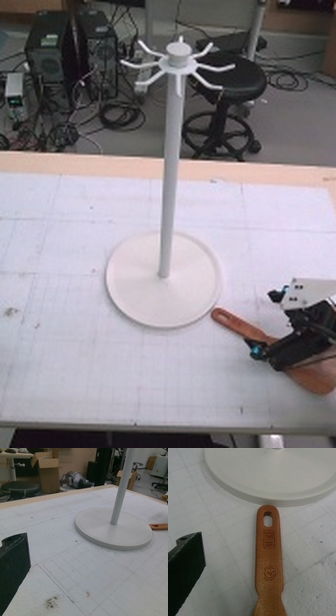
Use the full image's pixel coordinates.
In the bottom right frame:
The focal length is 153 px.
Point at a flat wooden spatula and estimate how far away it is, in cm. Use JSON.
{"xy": [269, 563], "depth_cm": 13.6}
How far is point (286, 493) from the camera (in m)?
0.173
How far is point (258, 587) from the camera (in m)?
0.127
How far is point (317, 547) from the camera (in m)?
0.154
